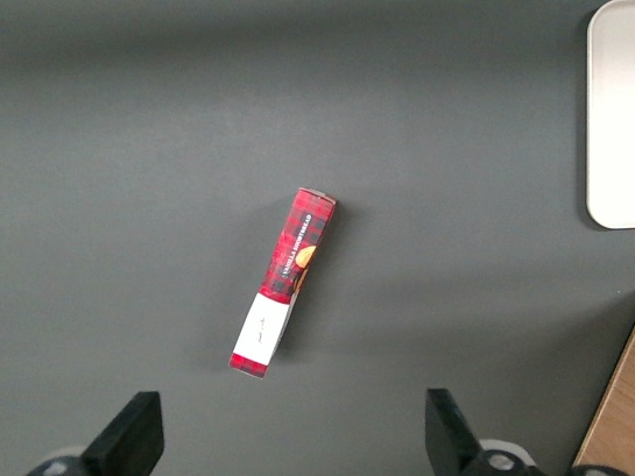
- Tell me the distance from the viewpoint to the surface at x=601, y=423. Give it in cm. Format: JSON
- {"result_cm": 55.0}
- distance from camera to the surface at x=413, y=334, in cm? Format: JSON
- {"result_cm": 57.4}
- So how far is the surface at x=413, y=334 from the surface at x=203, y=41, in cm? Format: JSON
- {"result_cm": 44.3}
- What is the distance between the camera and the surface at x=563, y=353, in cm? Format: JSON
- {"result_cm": 56.6}
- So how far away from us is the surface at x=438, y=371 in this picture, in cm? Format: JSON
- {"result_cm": 57.9}
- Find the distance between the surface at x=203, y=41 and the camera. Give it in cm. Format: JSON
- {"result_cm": 54.6}
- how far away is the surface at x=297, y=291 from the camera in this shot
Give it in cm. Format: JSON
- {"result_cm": 52.8}
